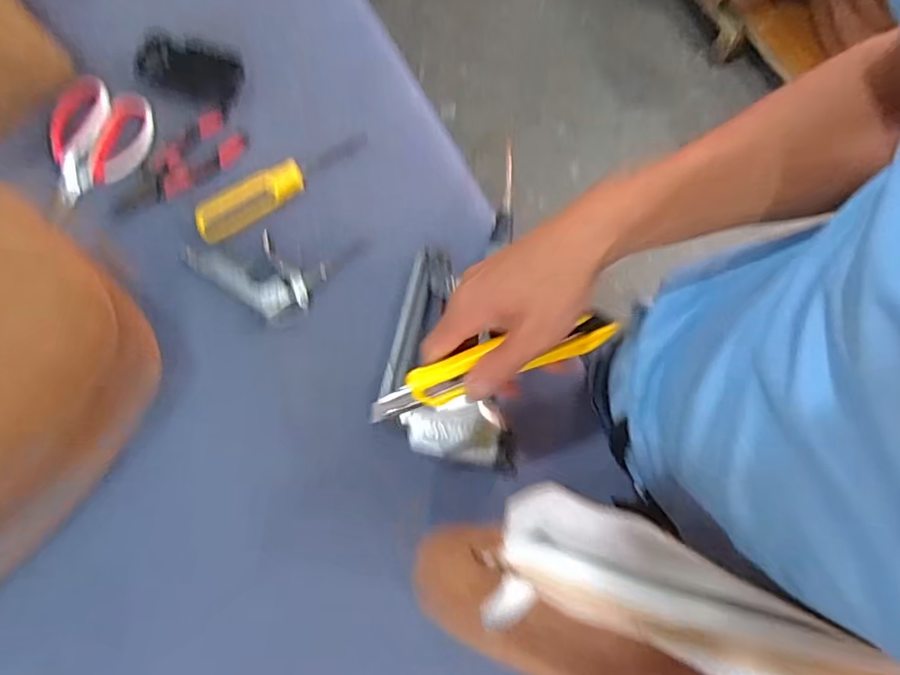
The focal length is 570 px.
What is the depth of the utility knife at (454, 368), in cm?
37.3
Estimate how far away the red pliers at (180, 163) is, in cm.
58.7
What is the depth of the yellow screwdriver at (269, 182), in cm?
58.2
